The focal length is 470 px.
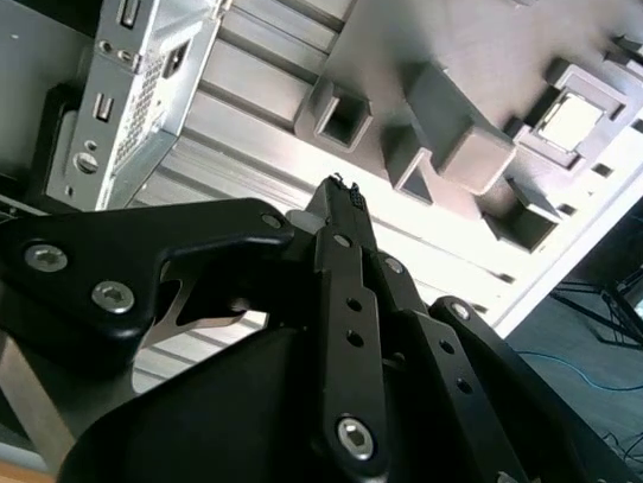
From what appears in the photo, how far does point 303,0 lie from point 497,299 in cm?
31.3

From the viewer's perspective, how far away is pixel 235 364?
76 millimetres

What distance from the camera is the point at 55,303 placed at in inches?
2.66

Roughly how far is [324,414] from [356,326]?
0.081 feet

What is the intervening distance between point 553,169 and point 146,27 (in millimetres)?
320

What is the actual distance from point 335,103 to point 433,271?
195mm

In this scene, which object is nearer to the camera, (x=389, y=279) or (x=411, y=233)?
(x=389, y=279)

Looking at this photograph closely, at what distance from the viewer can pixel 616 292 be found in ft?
4.317

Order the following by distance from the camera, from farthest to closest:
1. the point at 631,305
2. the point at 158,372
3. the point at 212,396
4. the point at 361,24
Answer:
the point at 631,305
the point at 158,372
the point at 361,24
the point at 212,396

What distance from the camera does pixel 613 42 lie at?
32.1cm

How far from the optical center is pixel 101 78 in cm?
17.1

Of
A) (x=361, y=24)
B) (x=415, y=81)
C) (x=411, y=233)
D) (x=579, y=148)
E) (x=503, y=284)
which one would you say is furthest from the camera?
(x=503, y=284)

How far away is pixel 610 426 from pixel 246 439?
2.243 meters

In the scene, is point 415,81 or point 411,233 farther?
point 411,233

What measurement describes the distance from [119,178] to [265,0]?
6.11 inches

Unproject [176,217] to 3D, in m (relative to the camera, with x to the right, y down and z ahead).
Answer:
(-0.031, -0.005, 0.099)

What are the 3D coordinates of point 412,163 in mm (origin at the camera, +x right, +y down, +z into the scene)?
(62, -54, 327)

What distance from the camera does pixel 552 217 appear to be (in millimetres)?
350

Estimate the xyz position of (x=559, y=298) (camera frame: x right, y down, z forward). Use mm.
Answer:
(662, 159, 1328)

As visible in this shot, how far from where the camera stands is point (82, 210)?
7.94 inches

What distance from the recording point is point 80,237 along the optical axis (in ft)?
0.266

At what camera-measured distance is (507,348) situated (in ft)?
0.374
